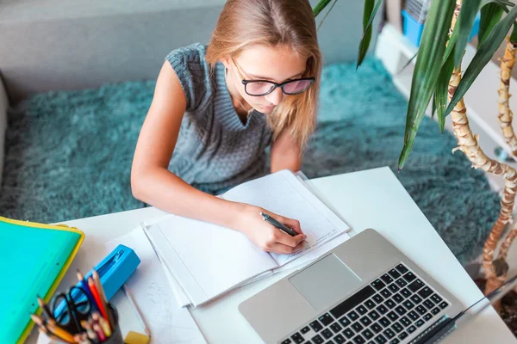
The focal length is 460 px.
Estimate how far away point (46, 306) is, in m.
0.494
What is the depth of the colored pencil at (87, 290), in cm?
55.0
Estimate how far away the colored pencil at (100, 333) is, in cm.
52.2
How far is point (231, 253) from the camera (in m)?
0.797
